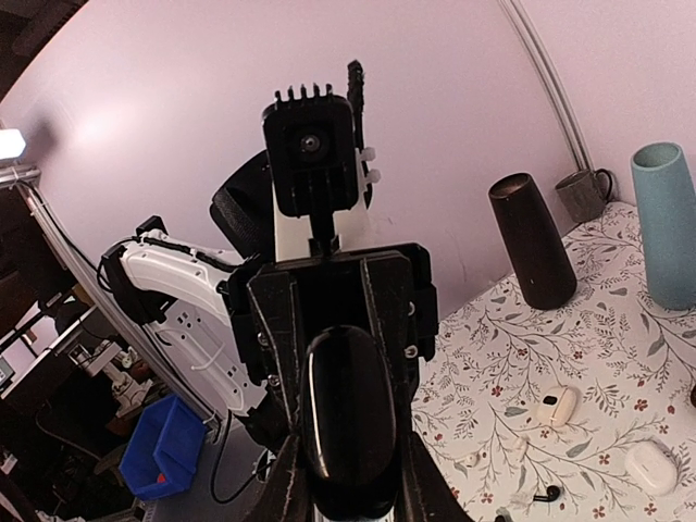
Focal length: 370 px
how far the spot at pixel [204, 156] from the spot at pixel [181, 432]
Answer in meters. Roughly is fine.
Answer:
That's roughly 0.58 m.
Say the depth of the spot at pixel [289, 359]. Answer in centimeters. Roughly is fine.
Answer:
Close to 12 cm.
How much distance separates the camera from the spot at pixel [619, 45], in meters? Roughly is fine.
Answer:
That's 0.41 m.
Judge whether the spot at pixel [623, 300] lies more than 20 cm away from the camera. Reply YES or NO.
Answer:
YES
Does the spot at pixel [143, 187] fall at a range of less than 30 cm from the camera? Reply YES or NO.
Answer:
NO
